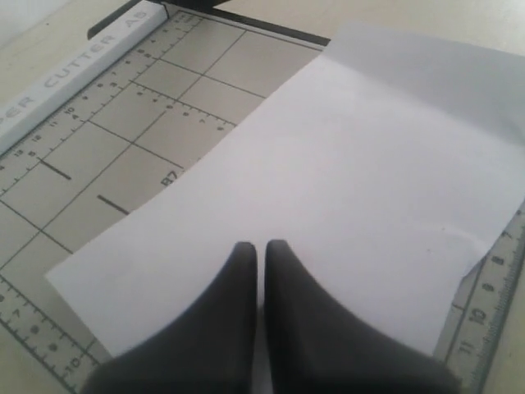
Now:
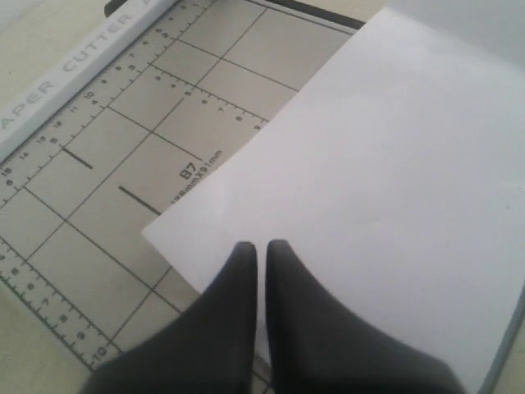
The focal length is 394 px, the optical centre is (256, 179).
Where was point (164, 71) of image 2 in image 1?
[146, 87]
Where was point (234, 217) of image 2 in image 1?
[216, 221]
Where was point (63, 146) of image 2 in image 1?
[41, 159]
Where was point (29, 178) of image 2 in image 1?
[4, 190]
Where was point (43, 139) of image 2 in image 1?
[21, 152]
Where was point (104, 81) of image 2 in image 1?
[85, 97]
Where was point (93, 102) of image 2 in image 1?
[74, 116]
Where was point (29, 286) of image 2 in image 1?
[0, 298]
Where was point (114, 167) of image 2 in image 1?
[93, 177]
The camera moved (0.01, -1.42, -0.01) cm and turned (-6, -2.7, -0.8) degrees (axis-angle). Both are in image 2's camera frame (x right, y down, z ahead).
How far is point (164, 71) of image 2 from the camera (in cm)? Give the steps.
In image 1: (146, 87)
Lens distortion: small
Without the rotation = (146, 87) rotated by (6, 2.7, 0.8) degrees = (164, 42)
Shift in y = 42 - 71 = -29 px
Pixels from centre = 42 - 179 = -137 px
Depth = (focal length * move down - pixels from centre * move ahead) / shift = (394 * (-1.42) - (-137) * (-0.01)) / (-29) = (-559.48 - 1.37) / (-29) = -560.85 / (-29) = 19.3 cm
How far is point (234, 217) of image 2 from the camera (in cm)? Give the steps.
In image 1: (216, 221)
Lens distortion: small
Without the rotation = (216, 221) rotated by (6, 2.7, 0.8) degrees = (235, 179)
Shift in y = 179 - 217 = -38 px
Pixels from centre = 179 - 179 = 0 px
Depth = (focal length * move down - pixels from centre * move ahead) / shift = (394 * (-1.42) - 0 * (-0.01)) / (-38) = (-559.48 - 0) / (-38) = -559.48 / (-38) = 14.7 cm
